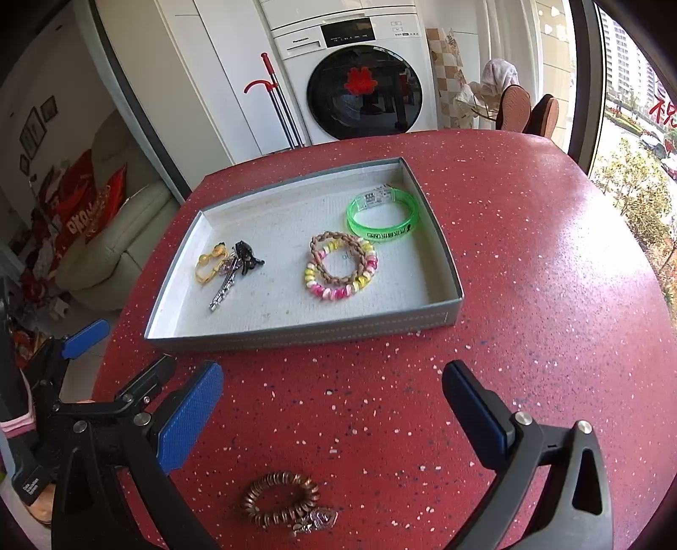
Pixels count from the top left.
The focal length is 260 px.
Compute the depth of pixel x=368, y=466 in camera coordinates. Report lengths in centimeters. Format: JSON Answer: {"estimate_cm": 14.4}
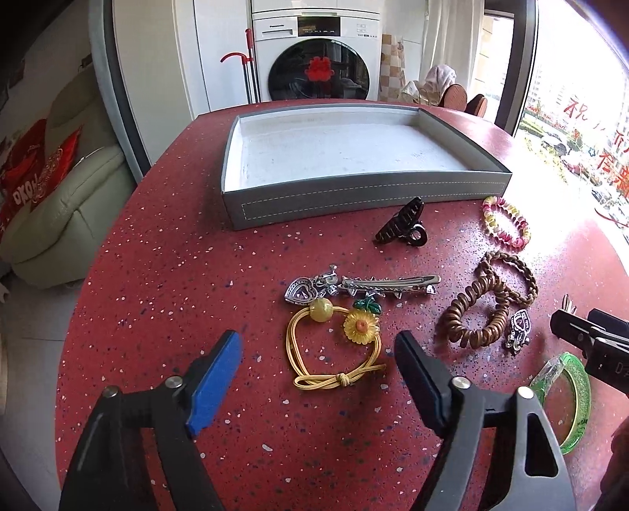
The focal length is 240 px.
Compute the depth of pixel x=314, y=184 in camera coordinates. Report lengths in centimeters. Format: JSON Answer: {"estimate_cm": 16.5}
